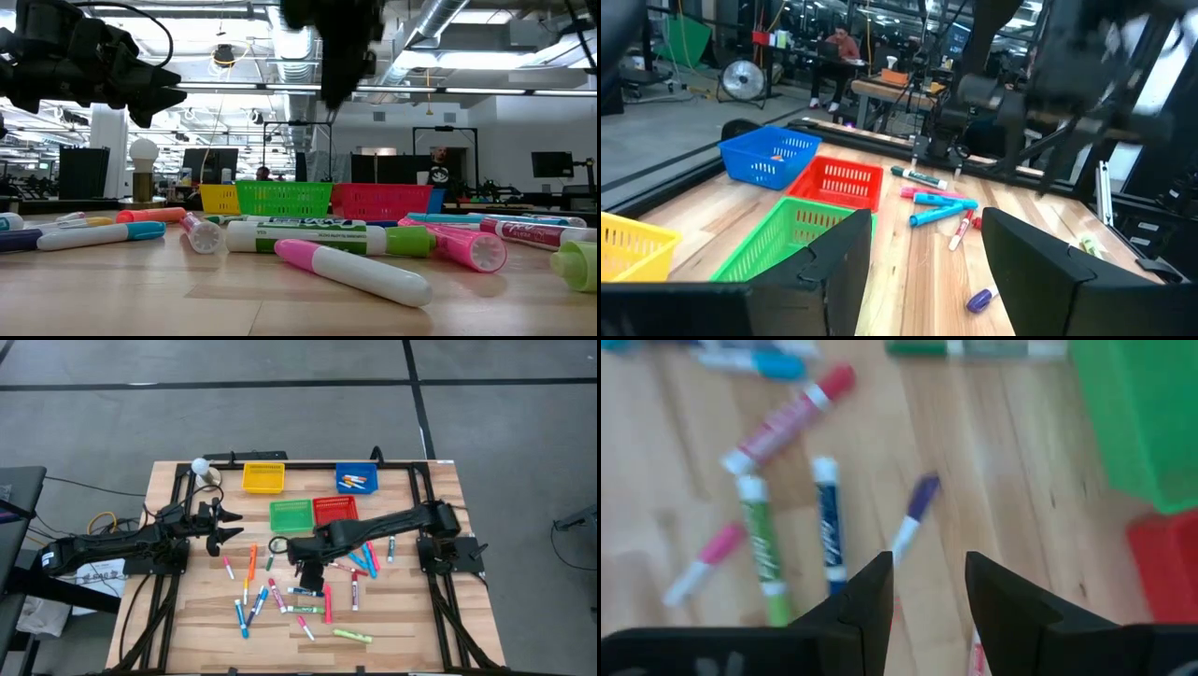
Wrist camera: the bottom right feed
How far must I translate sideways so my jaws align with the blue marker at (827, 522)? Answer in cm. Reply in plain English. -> In the left-right direction, the blue marker at (827, 522) is displaced from the claw by 6.5 cm to the left.
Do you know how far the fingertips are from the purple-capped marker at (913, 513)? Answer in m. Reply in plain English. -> The purple-capped marker at (913, 513) is located 0.123 m from the end effector's fingertips.
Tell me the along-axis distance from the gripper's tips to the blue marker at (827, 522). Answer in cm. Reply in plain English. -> Along the gripper's pointing direction, the blue marker at (827, 522) lies ahead of the fingertips by 11.3 cm.
